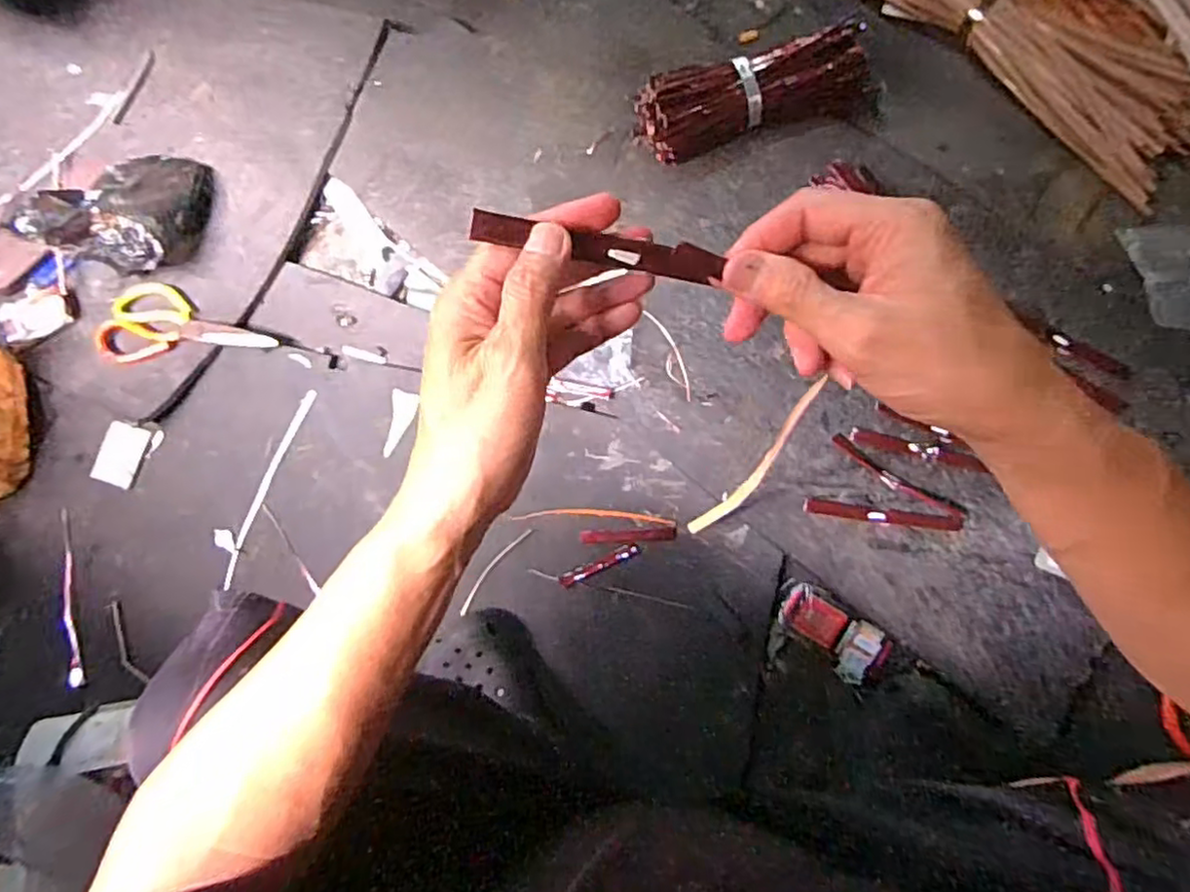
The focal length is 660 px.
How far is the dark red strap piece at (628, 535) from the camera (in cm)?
72.3
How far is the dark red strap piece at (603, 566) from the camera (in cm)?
72.5
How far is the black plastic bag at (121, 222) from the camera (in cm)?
82.7
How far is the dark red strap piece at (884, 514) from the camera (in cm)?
67.4
